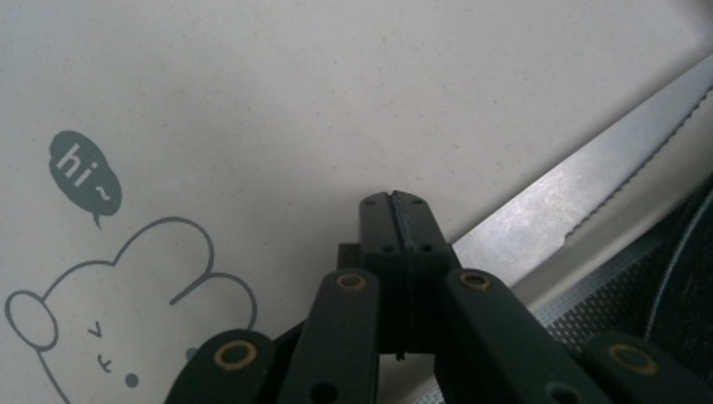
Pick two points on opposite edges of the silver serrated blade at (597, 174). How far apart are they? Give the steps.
Real span ≈ 1.6 cm
Endpoints: (579, 150), (612, 194)
Apparent span = √((612 − 579)² + (194 − 150)²) = 55 px
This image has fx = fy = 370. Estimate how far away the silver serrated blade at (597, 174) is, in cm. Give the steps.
Distance from the camera = focal length × real span ÷ apparent span = 370 × 1.6 ÷ 55 = 10.8 cm
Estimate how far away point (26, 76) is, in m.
0.122
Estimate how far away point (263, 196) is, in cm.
11.7
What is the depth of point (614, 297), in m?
0.106
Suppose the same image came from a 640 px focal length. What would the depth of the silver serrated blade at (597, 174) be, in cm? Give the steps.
Distance from the camera = focal length × real span ÷ apparent span = 640 × 1.6 ÷ 55 = 18.6 cm
